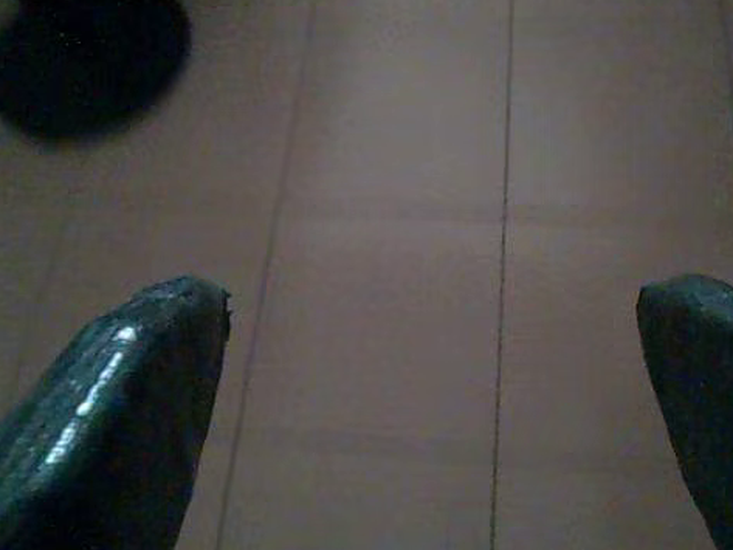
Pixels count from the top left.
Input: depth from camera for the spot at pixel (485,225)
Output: It's about 735 mm away.
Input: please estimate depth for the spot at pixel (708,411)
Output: The spot at pixel (708,411) sits about 78 mm away.
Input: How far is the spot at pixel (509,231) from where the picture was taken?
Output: I'd estimate 727 mm.
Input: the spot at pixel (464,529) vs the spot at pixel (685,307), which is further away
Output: Probably the spot at pixel (464,529).
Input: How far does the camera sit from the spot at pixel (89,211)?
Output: 851 mm or so.
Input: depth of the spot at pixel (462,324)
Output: Roughly 699 mm.
